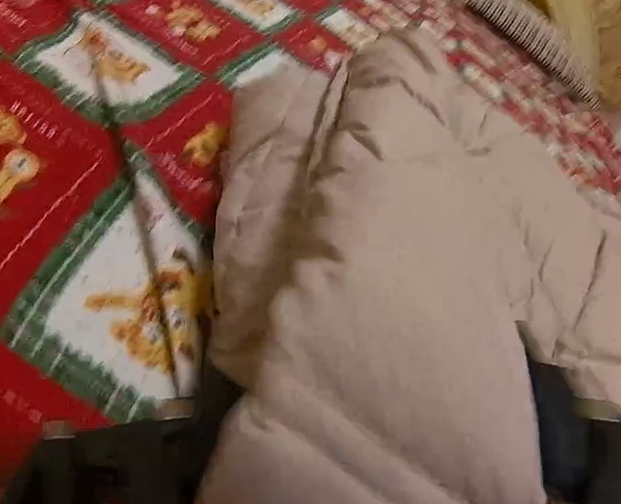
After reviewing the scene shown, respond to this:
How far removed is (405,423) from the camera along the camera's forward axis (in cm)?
6.9

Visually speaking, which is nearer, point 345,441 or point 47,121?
point 345,441

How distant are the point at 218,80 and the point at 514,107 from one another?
0.550 metres

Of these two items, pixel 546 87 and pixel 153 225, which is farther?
pixel 546 87

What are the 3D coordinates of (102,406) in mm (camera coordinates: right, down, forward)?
(-64, 47, 109)

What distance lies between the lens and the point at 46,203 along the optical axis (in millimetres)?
136

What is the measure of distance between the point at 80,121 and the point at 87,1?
0.429 feet

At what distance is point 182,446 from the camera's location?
7.3 centimetres

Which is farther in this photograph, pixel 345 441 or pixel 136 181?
pixel 136 181

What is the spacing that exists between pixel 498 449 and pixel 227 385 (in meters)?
0.057

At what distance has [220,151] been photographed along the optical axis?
0.199m

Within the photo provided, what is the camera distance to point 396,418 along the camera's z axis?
0.228ft

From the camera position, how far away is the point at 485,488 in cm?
6.3

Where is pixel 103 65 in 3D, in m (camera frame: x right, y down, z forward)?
(-0.118, -0.097, 0.193)

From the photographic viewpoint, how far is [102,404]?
0.110 meters

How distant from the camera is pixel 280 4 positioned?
0.363 meters

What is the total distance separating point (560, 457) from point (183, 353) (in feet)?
0.372

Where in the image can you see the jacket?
(412, 225)
